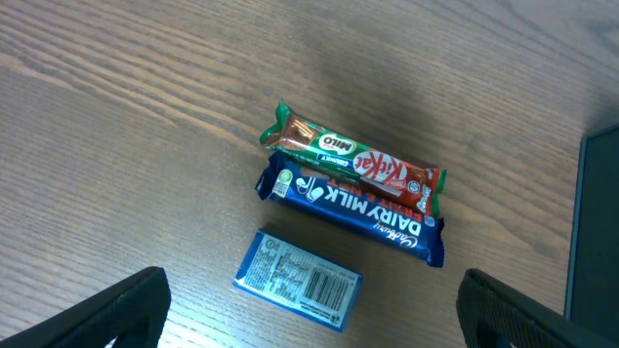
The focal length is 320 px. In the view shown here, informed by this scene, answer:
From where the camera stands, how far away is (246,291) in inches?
8.53

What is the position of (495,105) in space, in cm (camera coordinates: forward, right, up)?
(28.2, 16.7, 6.1)

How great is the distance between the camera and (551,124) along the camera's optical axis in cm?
28.4

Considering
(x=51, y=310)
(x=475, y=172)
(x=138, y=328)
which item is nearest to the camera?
(x=138, y=328)

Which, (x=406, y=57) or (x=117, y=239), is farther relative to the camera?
(x=406, y=57)

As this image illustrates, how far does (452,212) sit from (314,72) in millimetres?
160

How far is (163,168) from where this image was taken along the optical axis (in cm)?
23.1

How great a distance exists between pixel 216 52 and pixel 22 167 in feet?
0.529

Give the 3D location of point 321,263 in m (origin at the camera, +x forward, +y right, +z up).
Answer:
(0.206, 0.008, -0.058)

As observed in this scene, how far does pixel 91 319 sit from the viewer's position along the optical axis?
6.5 cm

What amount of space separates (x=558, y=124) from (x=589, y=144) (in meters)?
0.030

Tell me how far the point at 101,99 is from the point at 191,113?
0.223 ft

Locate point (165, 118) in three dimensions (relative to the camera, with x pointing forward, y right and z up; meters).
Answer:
(0.241, -0.110, 0.042)

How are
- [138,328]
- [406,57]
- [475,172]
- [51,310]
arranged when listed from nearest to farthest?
[138,328]
[51,310]
[475,172]
[406,57]

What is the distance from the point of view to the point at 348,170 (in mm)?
230

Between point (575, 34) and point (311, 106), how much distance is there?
0.289 meters

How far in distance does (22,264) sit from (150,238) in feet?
0.258

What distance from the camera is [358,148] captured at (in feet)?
0.759

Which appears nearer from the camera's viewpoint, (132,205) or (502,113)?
(132,205)

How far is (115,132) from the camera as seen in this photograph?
234mm

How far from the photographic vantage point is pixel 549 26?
0.316 meters

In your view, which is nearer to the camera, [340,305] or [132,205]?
[340,305]

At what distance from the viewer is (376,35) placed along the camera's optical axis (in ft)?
0.937
